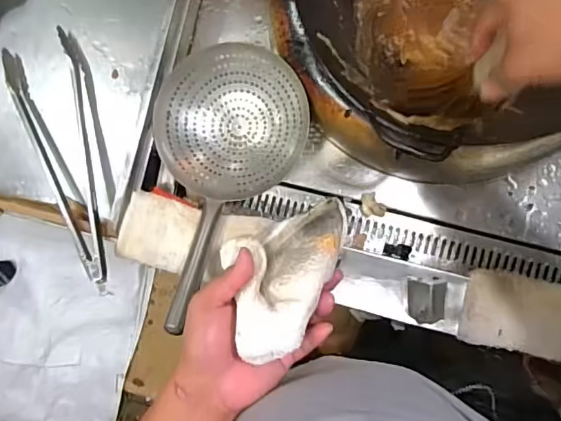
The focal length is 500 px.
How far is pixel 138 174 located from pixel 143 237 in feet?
0.31

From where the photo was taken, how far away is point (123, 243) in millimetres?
733

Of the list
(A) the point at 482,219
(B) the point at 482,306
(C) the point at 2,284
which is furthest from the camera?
(C) the point at 2,284

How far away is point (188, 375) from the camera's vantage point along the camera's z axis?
449 millimetres

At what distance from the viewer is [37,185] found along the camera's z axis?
0.76m

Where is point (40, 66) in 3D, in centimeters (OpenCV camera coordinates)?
(-38.6, -23.1, 77.2)

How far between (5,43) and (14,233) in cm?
101.1

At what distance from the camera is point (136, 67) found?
759mm

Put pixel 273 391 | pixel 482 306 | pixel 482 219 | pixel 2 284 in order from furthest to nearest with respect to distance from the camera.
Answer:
pixel 2 284 > pixel 482 219 > pixel 482 306 > pixel 273 391

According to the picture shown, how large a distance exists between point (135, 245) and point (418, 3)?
1.733 ft

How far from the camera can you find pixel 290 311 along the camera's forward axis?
0.43 metres

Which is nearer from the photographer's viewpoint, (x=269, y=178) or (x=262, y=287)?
(x=262, y=287)

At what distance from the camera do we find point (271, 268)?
0.47 m

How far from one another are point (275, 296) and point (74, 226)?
1.309 feet

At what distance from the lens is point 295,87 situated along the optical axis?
0.74m

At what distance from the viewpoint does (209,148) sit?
2.600ft

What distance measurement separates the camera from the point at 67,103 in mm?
780

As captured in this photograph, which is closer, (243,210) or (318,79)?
(318,79)

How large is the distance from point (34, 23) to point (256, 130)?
39.9cm

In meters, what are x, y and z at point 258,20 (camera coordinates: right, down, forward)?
(-0.037, -0.317, 0.805)

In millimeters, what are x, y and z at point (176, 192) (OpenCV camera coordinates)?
(-170, -30, 797)

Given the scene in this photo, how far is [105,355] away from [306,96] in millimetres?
1142

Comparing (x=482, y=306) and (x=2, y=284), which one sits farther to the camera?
(x=2, y=284)
